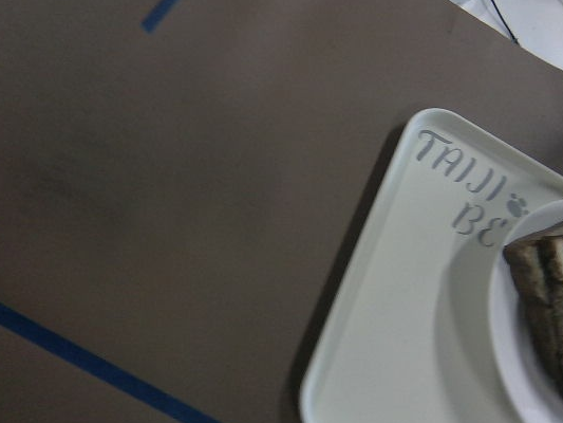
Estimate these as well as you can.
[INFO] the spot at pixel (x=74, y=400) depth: 0.271 m.
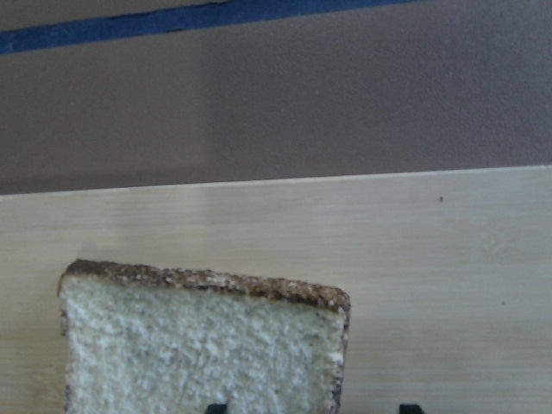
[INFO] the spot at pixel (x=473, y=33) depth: 0.154 m.
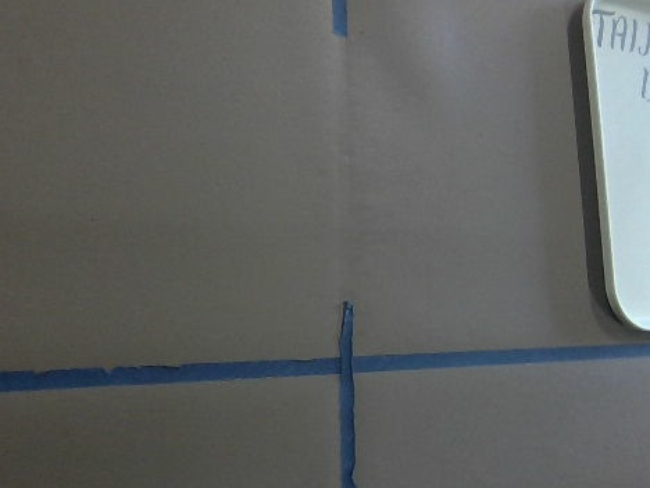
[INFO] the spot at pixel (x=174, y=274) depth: 0.354 m.
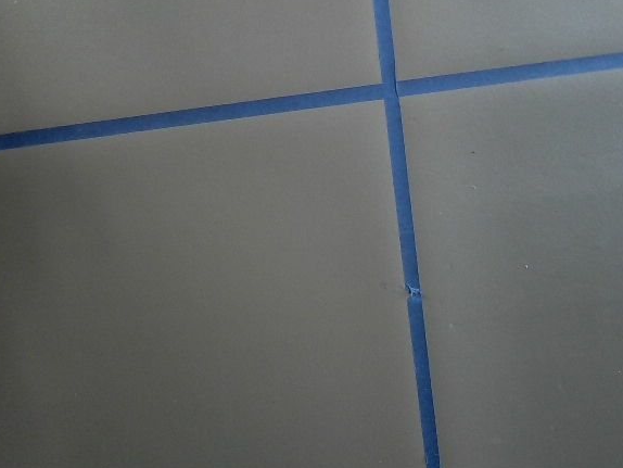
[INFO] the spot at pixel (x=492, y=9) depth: 0.322 m.
